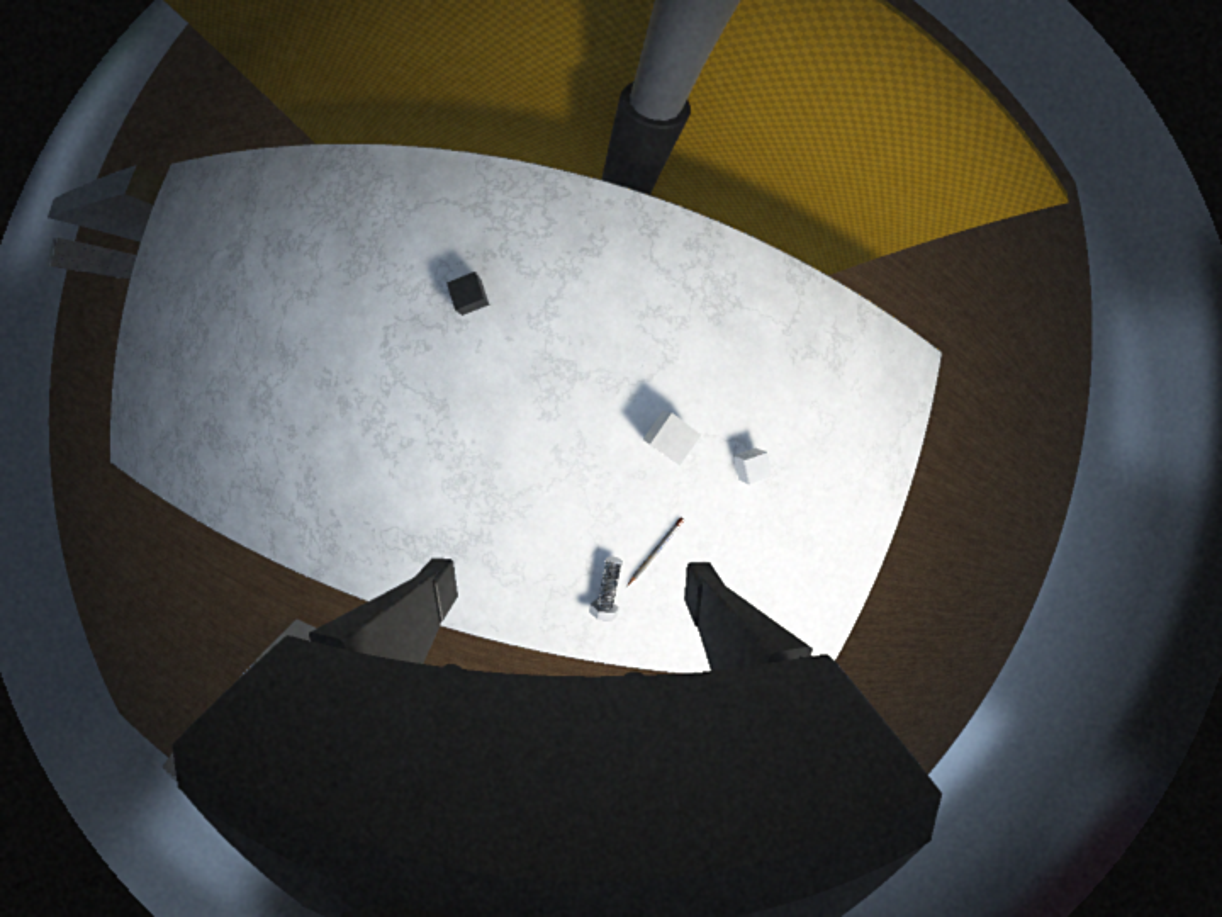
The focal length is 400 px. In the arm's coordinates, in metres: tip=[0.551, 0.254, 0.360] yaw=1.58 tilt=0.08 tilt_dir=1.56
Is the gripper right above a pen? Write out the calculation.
Pen: at (655, 551)
Spot straight below the gripper: (564, 455)
Gap right in the image ≈ 0.105 m
Gap up in the image ≈ -0.112 m
Image right, in the arm's axes = (cos(yaw), sin(yaw)) = (cos(1.58), sin(1.58)) = (-0.009, 1.000)
Image up, in the arm's axes = (-sin(yaw), cos(yaw)) = (-1.000, -0.009)
Move = gap right · image right + gap up · image up = 0.105 · (-0.009, 1.000) + (-0.112) · (-1.000, -0.009) = (0.111, 0.106) m
New position = tip + move = (0.551, 0.254) + (0.111, 0.106) = (0.662, 0.360) m
Distance to move = √(0.111² + 0.106²) = 0.153 m
Lined up (within 0.02 m)? 0.153 ≥ 0.02, so no
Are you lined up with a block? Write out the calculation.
Block: at (672, 437)
Spot straight below the gripper: (564, 455)
Gap right in the image ≈ 0.109 m
Gap up in the image ≈ 0.025 m
Image right, in the arm's axes = (cos(yaw), sin(yaw)) = (cos(1.58), sin(1.58)) = (-0.009, 1.000)
Image up, in the arm's axes = (-sin(yaw), cos(yaw)) = (-1.000, -0.009)
Move = gap right · image right + gap up · image up = 0.109 · (-0.009, 1.000) + 0.025 · (-1.000, -0.009) = (-0.026, 0.109) m
New position = tip + move = (0.551, 0.254) + (-0.026, 0.109) = (0.525, 0.363) m
Distance to move = √((-0.026)² + 0.109²) = 0.112 m
Lined up (within 0.02 m)? 0.112 ≥ 0.02, so no
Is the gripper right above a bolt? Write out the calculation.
Bolt: at (608, 591)
Spot straight below the gripper: (564, 455)
Gap right in the image ≈ 0.048 m
Gap up in the image ≈ -0.154 m
Image right, in the arm's axes = (cos(yaw), sin(yaw)) = (cos(1.58), sin(1.58)) = (-0.009, 1.000)
Image up, in the arm's axes = (-sin(yaw), cos(yaw)) = (-1.000, -0.009)
Move = gap right · image right + gap up · image up = 0.048 · (-0.009, 1.000) + (-0.154) · (-1.000, -0.009) = (0.154, 0.049) m
New position = tip + move = (0.551, 0.254) + (0.154, 0.049) = (0.705, 0.303) m
Distance to move = √(0.154² + 0.049²) = 0.162 m
Lined up (within 0.02 m)? 0.162 ≥ 0.02, so no
